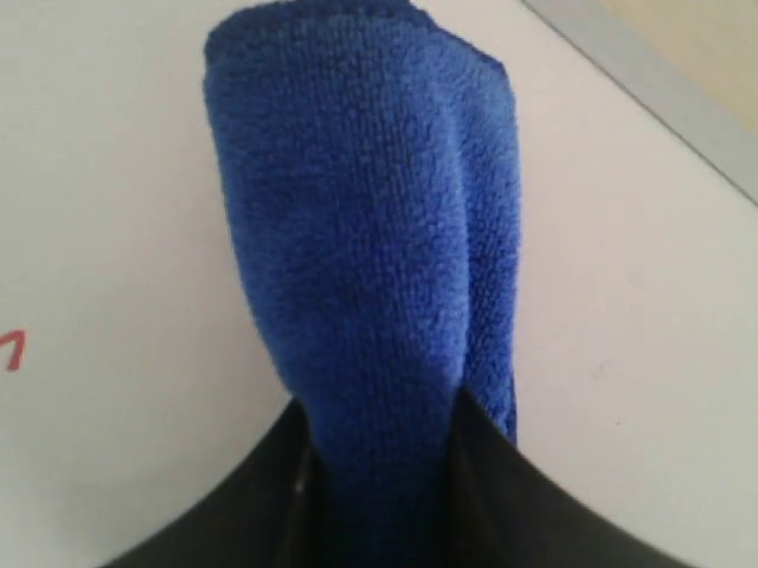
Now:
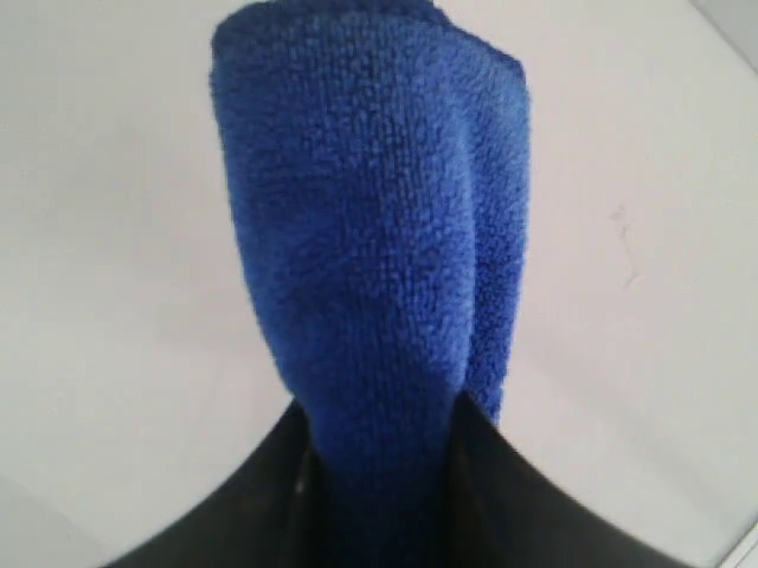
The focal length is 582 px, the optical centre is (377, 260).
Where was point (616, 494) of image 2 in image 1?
out of view
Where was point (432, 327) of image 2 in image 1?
moved
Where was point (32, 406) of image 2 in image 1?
out of view
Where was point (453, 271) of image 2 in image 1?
moved
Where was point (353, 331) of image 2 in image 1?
moved
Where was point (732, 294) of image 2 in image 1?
out of view
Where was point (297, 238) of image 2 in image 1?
moved
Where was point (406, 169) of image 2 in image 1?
moved
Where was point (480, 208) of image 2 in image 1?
moved
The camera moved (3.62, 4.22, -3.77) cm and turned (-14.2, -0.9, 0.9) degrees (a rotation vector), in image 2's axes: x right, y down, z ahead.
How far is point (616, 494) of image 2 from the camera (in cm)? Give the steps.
In image 1: out of view, so can't triangulate
Estimated depth ≈ 20.4 cm
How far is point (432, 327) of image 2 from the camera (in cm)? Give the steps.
In image 1: it moved, so can't triangulate
Estimated depth ≈ 8.7 cm
